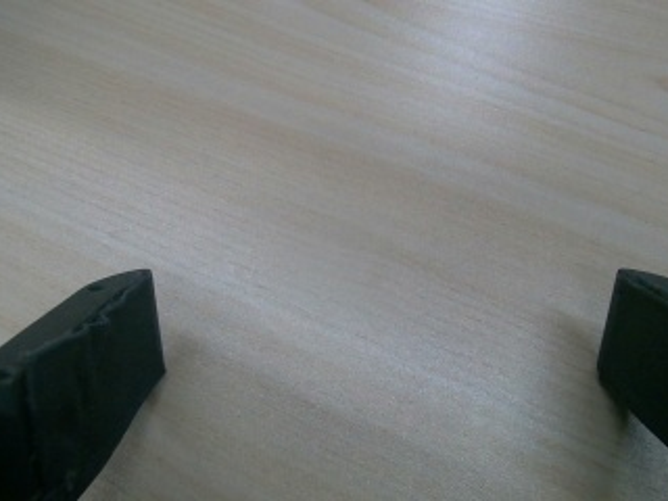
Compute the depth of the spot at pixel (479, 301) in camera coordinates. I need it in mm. The depth is 112 mm.
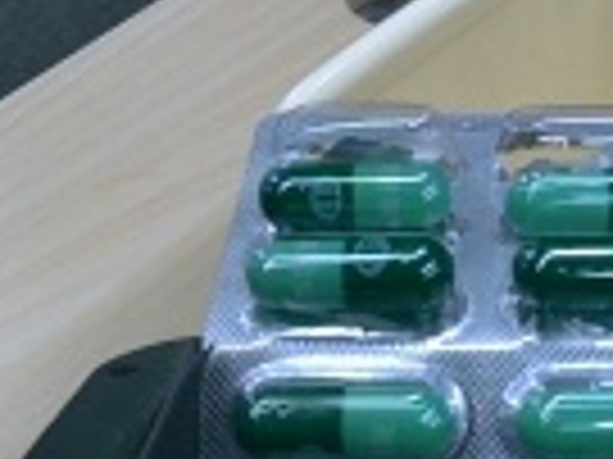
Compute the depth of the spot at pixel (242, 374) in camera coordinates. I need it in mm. The depth is 96 mm.
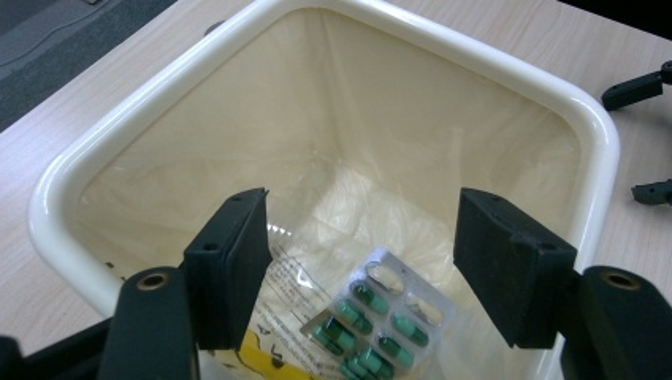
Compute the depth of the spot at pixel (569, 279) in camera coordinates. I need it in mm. The depth is 69 mm.
